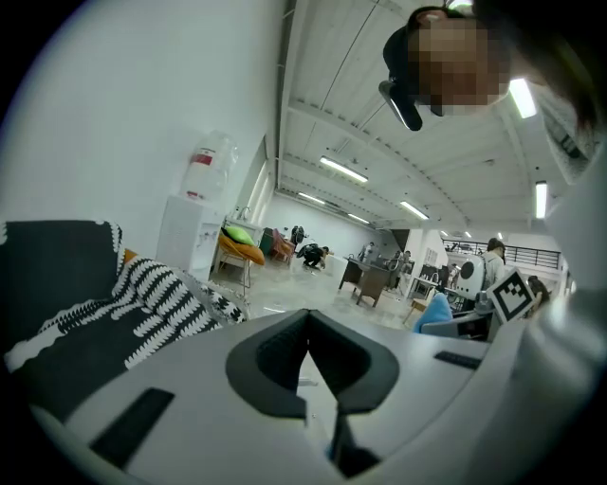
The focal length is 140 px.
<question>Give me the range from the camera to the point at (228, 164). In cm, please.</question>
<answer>81.5 cm, roughly.</answer>
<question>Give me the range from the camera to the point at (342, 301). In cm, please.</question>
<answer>230.8 cm, roughly.</answer>
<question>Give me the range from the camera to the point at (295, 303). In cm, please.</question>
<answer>173.3 cm, roughly.</answer>
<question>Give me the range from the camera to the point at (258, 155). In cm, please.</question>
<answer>264.6 cm, roughly.</answer>
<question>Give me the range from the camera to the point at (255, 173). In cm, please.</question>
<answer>297.0 cm, roughly.</answer>
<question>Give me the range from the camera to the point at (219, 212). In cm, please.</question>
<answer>88.0 cm, roughly.</answer>
